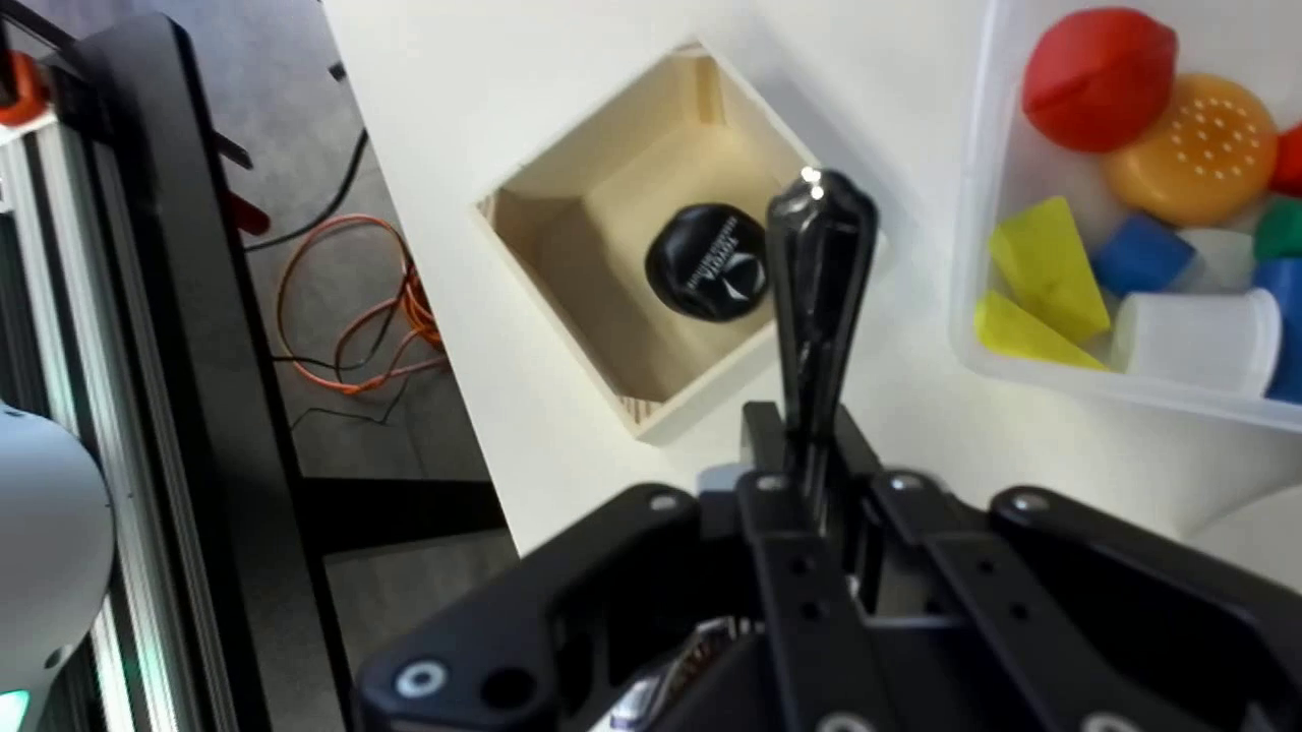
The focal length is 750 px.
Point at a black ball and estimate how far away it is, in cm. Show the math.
Position in the image: (707, 276)
Endpoints: (702, 204), (709, 321)
Size in pixels = sqrt((709 - 702)^2 + (321 - 204)^2) = 117 px
Real size: about 5.1 cm
Distance from the camera = focal length * real size / size in pixels = 750 * 5.1 / 117 = 32.7 cm
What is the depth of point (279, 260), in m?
1.393
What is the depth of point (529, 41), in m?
0.411
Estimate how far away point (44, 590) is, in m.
0.334
